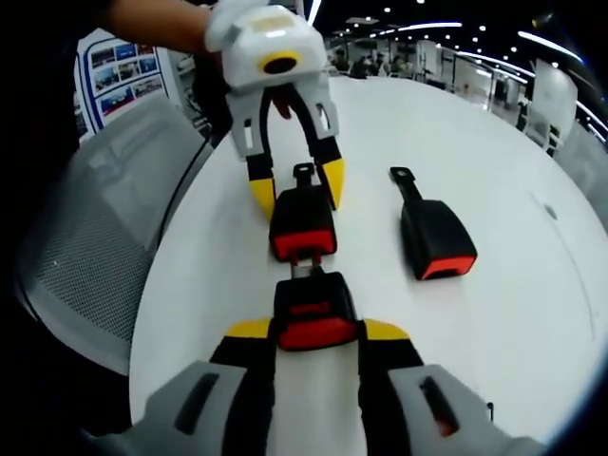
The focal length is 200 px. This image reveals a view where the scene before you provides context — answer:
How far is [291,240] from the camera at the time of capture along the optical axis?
14.4 cm

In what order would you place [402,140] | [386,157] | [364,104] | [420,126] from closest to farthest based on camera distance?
[386,157], [402,140], [420,126], [364,104]

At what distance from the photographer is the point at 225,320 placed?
5.29 inches

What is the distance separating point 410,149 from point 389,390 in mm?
318

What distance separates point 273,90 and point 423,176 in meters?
0.202

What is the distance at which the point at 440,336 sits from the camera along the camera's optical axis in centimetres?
10.5

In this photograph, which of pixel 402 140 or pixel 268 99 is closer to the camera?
pixel 268 99

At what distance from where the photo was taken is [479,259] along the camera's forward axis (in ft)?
0.446

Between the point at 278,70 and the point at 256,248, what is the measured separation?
0.149 metres

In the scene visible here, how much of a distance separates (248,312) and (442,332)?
14.3 cm

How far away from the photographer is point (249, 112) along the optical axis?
0.473 feet

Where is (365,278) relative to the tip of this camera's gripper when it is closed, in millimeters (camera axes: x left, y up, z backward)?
(-37, 27, -20)

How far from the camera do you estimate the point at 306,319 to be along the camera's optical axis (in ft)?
0.349

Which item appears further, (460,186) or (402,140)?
(402,140)

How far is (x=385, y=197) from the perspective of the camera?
20.2 centimetres

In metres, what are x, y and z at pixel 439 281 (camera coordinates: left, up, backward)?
(-0.102, -0.038, -0.132)

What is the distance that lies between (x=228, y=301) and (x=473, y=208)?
0.271m

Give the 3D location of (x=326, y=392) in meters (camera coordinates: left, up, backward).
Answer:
(-0.010, -0.099, -0.095)

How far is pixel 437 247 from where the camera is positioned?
12.0cm

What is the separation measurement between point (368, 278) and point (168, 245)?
0.221 m

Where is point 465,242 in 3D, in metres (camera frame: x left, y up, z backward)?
(-0.116, -0.007, -0.117)

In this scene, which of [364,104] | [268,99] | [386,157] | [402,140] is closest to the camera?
[268,99]

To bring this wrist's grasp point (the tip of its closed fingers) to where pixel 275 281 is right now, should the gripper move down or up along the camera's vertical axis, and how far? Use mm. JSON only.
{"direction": "up", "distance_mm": 24}

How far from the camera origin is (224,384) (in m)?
0.048

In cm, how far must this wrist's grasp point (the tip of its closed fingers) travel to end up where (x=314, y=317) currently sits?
2.3

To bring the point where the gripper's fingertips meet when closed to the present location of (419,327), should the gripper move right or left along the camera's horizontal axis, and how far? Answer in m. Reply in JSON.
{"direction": "right", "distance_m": 0.071}
